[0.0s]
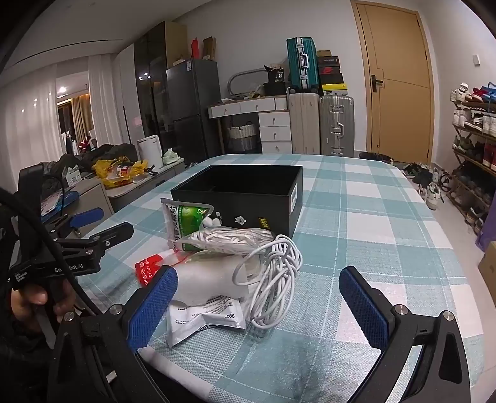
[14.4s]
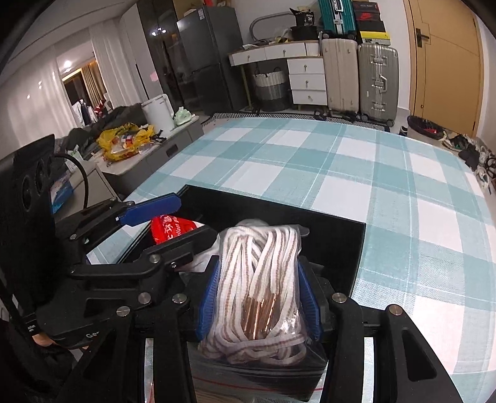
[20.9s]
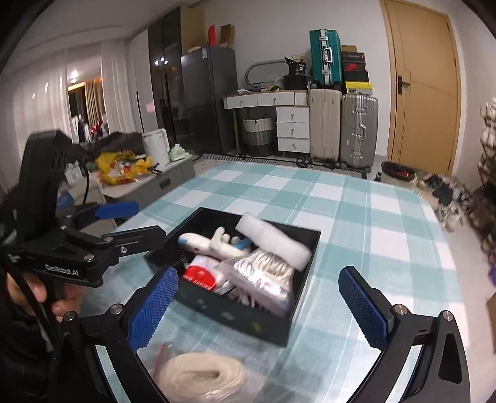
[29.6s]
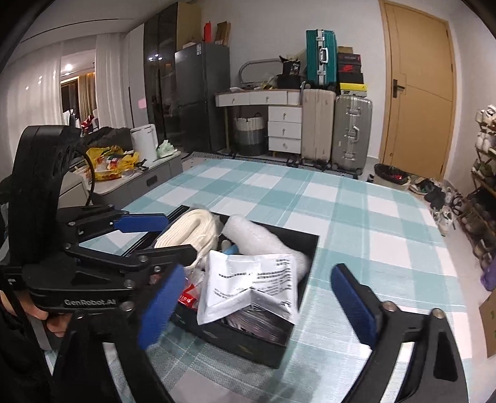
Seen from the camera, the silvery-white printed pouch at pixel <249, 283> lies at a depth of 0.14 m.
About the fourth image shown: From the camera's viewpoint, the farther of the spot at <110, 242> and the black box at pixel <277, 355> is the spot at <110, 242>.
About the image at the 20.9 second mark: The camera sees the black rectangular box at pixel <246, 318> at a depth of 0.15 m.
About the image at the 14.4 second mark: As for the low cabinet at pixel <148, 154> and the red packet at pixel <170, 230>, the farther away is the low cabinet.
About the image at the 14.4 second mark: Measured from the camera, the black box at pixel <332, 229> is 0.13 m away.
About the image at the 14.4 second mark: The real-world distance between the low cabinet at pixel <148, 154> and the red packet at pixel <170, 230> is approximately 0.84 m.
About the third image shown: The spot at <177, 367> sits 0.13 m from the camera.
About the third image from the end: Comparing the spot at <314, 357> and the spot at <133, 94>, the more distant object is the spot at <133, 94>.
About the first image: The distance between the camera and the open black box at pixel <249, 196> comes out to 0.23 m.
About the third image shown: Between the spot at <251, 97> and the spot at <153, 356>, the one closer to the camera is the spot at <153, 356>.
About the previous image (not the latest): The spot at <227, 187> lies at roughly 0.51 m from the camera.
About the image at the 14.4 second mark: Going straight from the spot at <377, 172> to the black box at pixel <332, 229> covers 0.21 m.
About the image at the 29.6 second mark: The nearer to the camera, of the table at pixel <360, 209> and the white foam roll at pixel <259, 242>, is the white foam roll.
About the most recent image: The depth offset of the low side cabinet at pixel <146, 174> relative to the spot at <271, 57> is -0.91 m.
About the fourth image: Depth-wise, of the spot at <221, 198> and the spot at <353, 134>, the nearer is the spot at <221, 198>.
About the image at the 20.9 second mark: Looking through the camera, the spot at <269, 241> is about 0.20 m away.
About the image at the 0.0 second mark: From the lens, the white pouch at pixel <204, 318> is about 0.15 m away.
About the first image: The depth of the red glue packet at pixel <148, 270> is 0.20 m.
